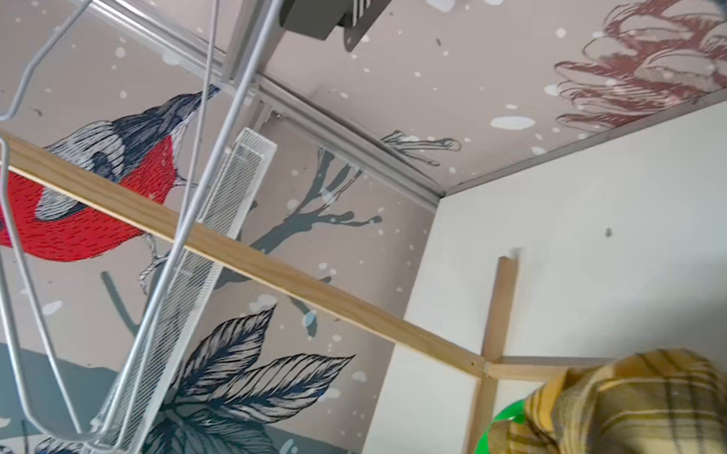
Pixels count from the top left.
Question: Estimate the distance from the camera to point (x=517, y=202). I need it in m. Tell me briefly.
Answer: About 0.656 metres.

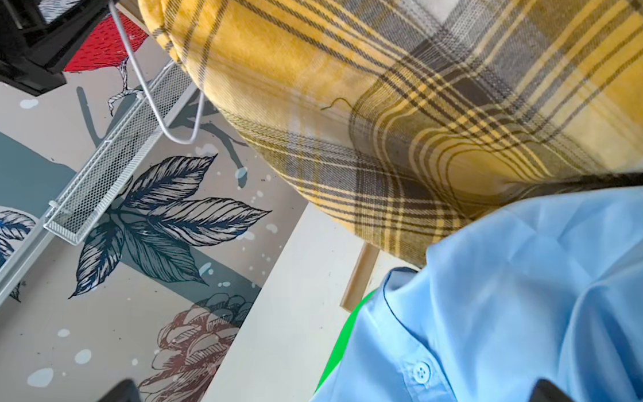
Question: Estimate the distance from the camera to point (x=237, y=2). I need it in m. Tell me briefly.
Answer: About 0.194 metres.

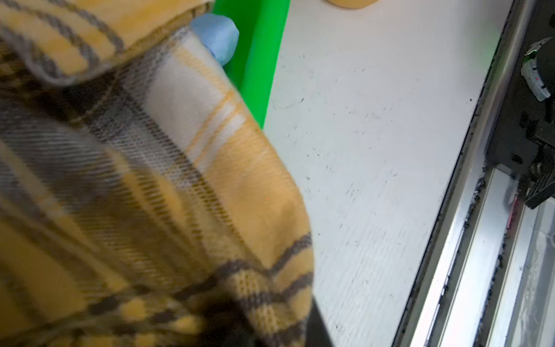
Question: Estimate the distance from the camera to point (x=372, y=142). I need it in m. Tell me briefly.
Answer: About 0.281 metres.

